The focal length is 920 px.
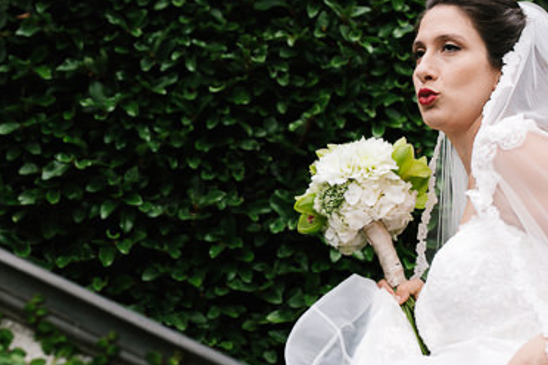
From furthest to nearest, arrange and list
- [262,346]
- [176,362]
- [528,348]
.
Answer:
1. [262,346]
2. [528,348]
3. [176,362]

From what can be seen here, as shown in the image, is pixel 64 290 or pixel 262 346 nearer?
pixel 64 290

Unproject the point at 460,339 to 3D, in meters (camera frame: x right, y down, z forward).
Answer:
(0.46, 0.39, 2.32)

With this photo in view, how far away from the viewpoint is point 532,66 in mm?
2479

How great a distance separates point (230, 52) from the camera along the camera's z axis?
11.3 feet

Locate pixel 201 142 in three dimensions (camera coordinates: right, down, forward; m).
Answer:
(-0.27, -0.15, 3.36)

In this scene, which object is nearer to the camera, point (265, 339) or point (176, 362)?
point (176, 362)

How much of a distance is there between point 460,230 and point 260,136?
3.74 ft

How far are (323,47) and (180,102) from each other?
58 cm

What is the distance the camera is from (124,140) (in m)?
3.35

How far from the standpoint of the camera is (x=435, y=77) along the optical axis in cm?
251

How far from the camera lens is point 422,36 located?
2.60m

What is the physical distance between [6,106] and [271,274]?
1142 millimetres

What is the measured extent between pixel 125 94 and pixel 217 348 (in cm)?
97

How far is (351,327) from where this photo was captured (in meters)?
2.50

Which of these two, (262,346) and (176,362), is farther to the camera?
(262,346)

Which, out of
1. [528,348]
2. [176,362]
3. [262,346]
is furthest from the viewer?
[262,346]

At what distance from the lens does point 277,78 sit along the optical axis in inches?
134

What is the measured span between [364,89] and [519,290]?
1.39 meters

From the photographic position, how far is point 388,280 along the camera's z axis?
2675 mm

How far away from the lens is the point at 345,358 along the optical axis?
243 cm

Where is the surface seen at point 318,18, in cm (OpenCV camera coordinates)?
(17, -63, 347)

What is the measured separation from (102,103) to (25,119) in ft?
0.95
